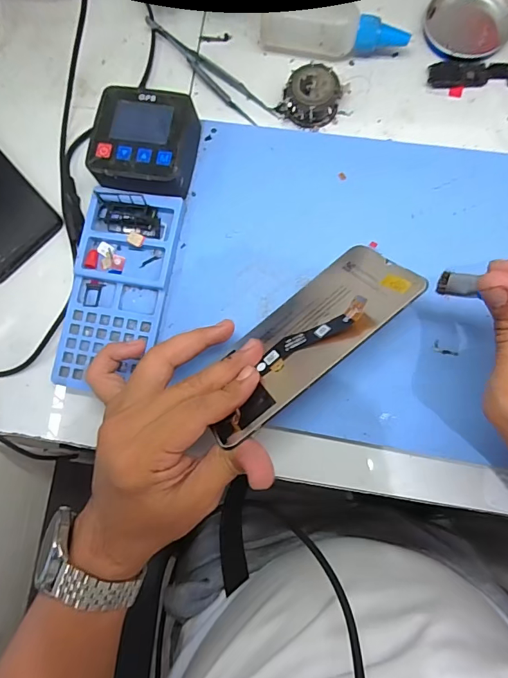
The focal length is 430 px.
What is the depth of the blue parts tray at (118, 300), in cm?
31.4
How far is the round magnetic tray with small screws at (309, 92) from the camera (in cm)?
32.6
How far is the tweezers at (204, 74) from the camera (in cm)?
34.6
